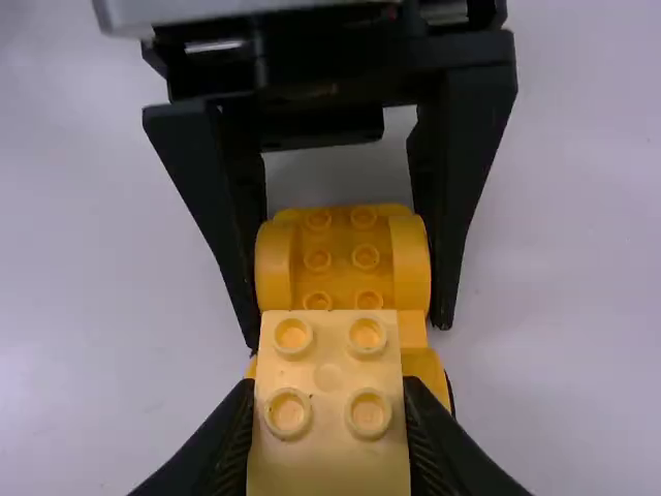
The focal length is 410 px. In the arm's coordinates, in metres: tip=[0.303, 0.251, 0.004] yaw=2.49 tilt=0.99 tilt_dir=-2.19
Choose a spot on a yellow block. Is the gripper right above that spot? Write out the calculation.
Yellow block: at (328, 429)
Where the gripper would land: (334, 401)
Offset right in the picture ≈ 0.000 m
Offset up in the picture ≈ -0.008 m
Picture right, in the arm's axes = (cos(yaw), sin(yaw)) = (cos(2.49), sin(2.49)) = (-0.795, 0.606)
Picture up, in the arm's axes = (-sin(yaw), cos(yaw)) = (-0.606, -0.795)
Move = offset right × picture right + offset up × picture up = 0.000 × (-0.795, 0.606) + (-0.008) × (-0.606, -0.795) = (0.005, 0.006) m
Goal = tip + move = (0.303, 0.251) + (0.005, 0.006) = (0.308, 0.257) m
Distance to move = √(0.005² + 0.006²) = 0.008 m
Lined up (within 0.02 m)? 0.008 < 0.02, so yes
